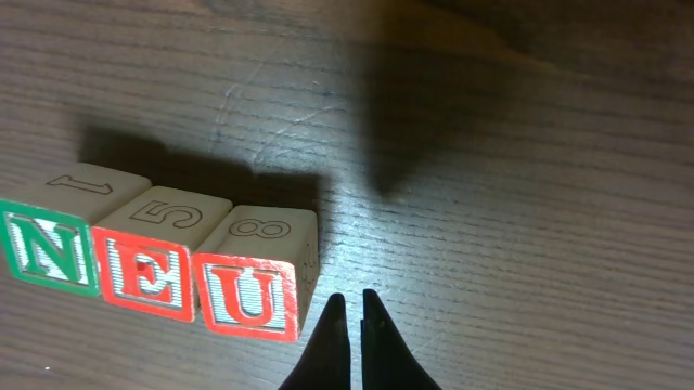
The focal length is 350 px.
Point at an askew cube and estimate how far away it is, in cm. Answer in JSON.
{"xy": [49, 211], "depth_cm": 9.9}
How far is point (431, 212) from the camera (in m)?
0.116
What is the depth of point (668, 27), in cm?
8.7
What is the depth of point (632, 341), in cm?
12.6
